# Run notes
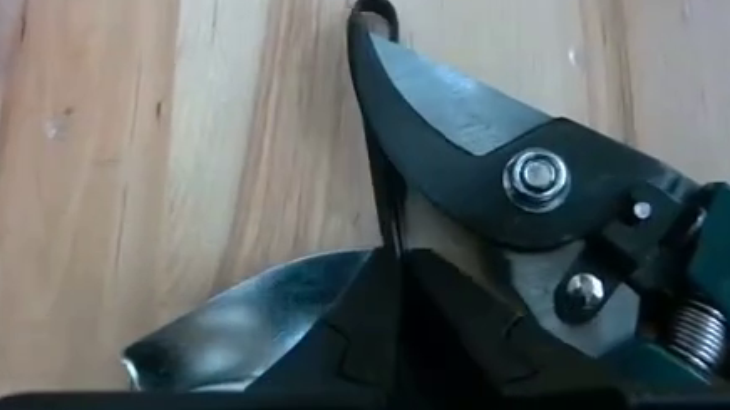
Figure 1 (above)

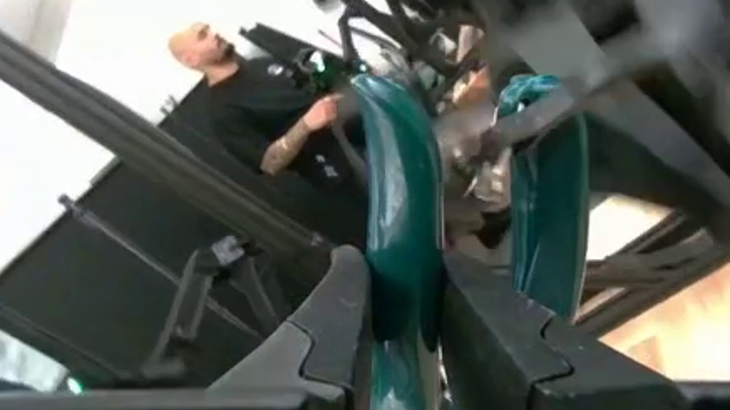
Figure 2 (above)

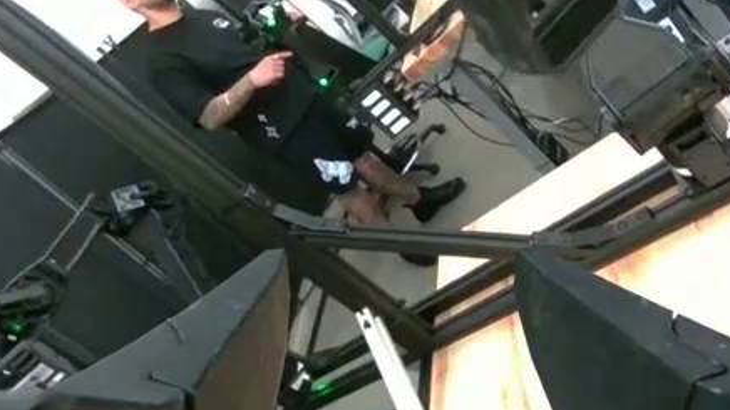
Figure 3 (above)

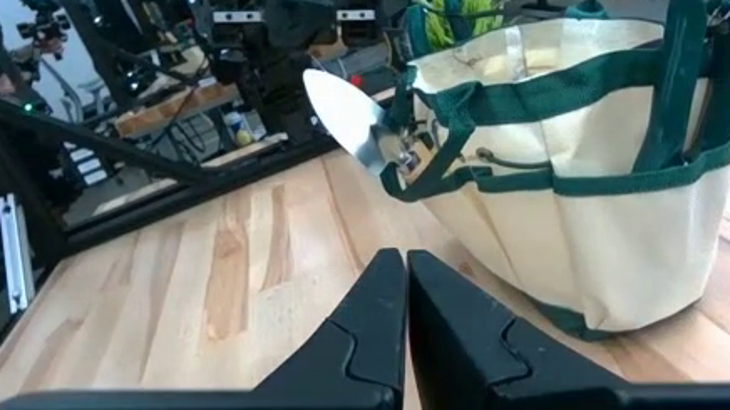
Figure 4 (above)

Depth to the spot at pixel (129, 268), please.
61.3 centimeters

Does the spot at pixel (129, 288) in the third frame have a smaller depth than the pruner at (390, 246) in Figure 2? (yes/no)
No

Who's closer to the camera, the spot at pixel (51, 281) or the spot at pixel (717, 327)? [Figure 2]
The spot at pixel (717, 327)

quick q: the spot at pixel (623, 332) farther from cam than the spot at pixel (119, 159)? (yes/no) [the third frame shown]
No

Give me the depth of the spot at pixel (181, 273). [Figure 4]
55.7 centimeters

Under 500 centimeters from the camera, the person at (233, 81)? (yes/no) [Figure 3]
Yes

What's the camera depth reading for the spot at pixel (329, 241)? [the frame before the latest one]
56.1 centimeters

